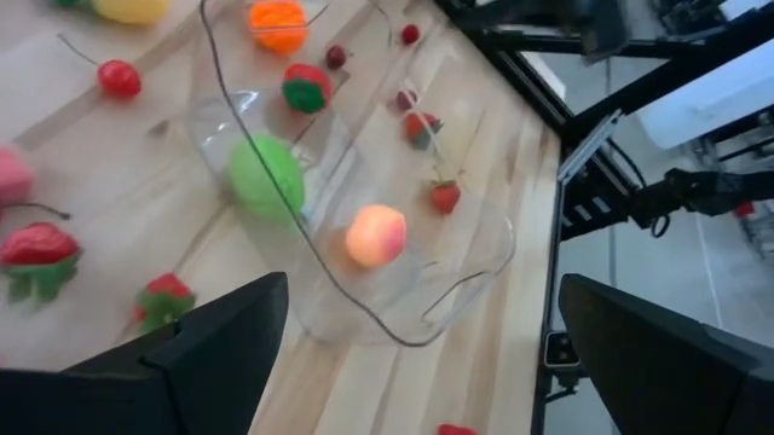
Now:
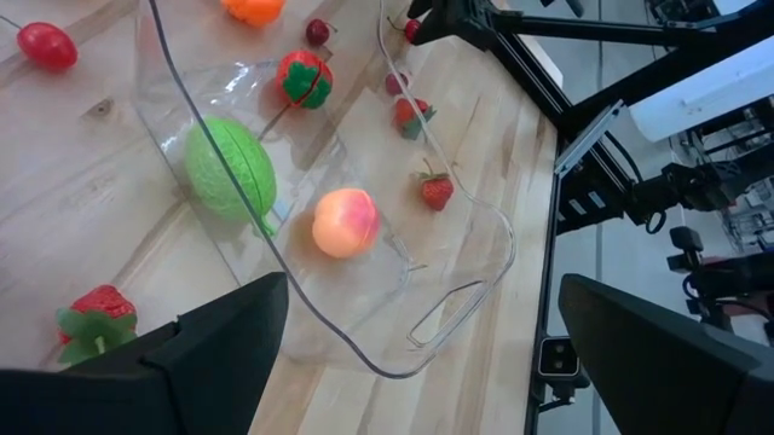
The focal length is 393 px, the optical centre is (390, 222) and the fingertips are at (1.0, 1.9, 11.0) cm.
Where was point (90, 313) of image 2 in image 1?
[159, 293]
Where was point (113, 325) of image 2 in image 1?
[175, 305]
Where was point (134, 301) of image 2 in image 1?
[192, 285]
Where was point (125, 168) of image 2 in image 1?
[179, 177]
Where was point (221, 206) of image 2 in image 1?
[260, 209]
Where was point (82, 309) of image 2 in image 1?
[152, 291]
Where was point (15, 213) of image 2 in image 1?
[96, 213]
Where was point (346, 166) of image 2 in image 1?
[362, 174]
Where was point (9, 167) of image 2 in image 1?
[91, 177]
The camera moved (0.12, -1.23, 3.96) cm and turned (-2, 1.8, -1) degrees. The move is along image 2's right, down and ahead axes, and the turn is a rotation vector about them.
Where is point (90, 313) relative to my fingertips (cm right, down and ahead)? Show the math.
In image 1: (159, 293)
Lens distortion: small
Corrected for the turn = (159, 293) rotated by (2, -1.8, 1) degrees = (142, 276)
Disparity in x = 142 − 90 = 52 px
Pixels from centre = 142 − 390 = -248 px
Depth = (focal length × move right − pixels from centre × move ahead) ÷ disparity = (393 × 0.12 − (-248) × 3.96) ÷ 52 = (47.16 − (-982.08)) ÷ 52 = 1029.24 ÷ 52 = 19.8 cm
Right of the camera ≈ -15.3 cm
Down from the camera ≈ 4.6 cm
Offset = (right, down, depth) − fingertips = (-15.3, 4.6, 19.8) − (1.0, 1.9, 11.0) = (-16.3, 2.7, 8.8) cm
Would closing now pinch that exact spot? no
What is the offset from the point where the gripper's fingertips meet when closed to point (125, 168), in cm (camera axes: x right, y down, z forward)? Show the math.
In image 1: (179, 177)
Lens distortion: small
Corrected for the turn = (179, 177) rotated by (2, -1.8, 1) degrees = (163, 158)
Disparity in x = 163 − 125 = 38 px
Pixels from centre = 163 − 390 = -227 px
Depth = (focal length × move right − pixels from centre × move ahead) ÷ disparity = (393 × 0.12 − (-227) × 3.96) ÷ 38 = (47.16 − (-898.92)) ÷ 38 = 946.08 ÷ 38 = 24.9 cm
Right of the camera ≈ -17.0 cm
Down from the camera ≈ -3.5 cm
Offset = (right, down, depth) − fingertips = (-17.0, -3.5, 24.9) − (1.0, 1.9, 11.0) = (-18.0, -5.4, 13.9) cm
Would closing now pinch that exact spot? no
